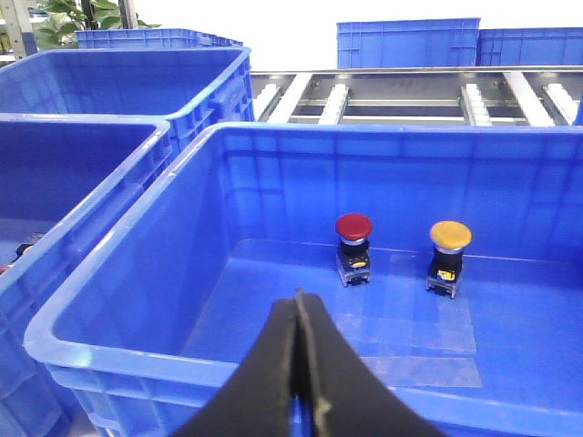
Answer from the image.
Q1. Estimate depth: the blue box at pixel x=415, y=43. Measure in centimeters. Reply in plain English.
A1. The depth is 139.4 cm.

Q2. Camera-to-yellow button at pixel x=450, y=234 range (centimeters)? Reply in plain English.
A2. Close to 44.2 cm.

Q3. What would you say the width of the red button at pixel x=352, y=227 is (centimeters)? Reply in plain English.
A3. It's about 3.6 cm across.

